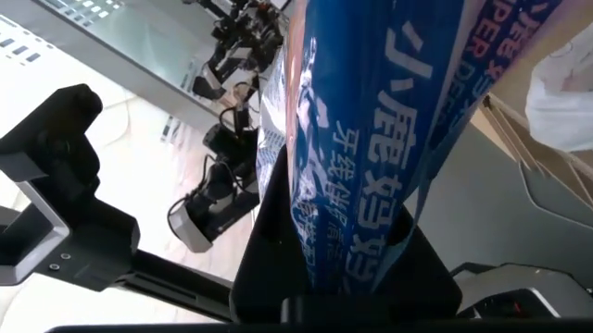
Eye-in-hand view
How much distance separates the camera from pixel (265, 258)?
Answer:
7.2 centimetres, roughly.
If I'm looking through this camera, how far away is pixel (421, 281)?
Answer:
7.0 centimetres from the camera.
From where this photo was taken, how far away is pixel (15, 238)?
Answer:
Pixel (15, 238) sits about 25.9 centimetres away.
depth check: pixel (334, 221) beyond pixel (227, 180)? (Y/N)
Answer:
N
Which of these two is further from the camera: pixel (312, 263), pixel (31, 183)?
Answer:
Pixel (31, 183) sits farther back.
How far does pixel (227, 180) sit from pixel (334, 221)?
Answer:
58.7 centimetres or so.
